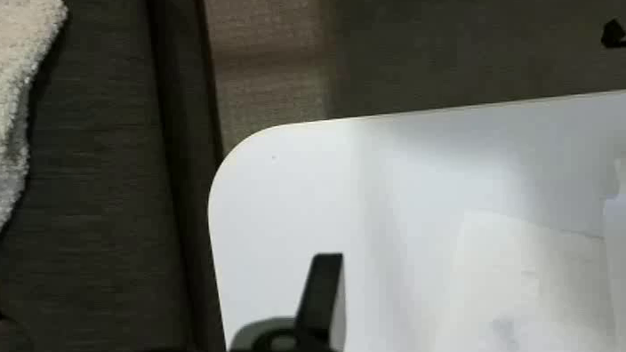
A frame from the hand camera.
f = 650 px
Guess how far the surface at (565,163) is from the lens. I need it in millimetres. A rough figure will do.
Somewhere near 454 millimeters.

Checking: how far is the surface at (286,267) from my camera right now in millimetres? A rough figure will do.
Its depth is about 542 millimeters.

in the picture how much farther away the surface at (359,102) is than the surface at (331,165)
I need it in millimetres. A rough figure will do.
Close to 679 millimeters.

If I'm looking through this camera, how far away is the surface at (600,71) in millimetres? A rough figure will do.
1044 millimeters or so.

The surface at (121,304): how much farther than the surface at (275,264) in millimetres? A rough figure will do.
It's 407 millimeters deeper.

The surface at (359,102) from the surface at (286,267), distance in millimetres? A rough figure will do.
roughly 694 millimeters

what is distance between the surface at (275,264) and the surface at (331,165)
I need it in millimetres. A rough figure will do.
Best guess: 98 millimeters.

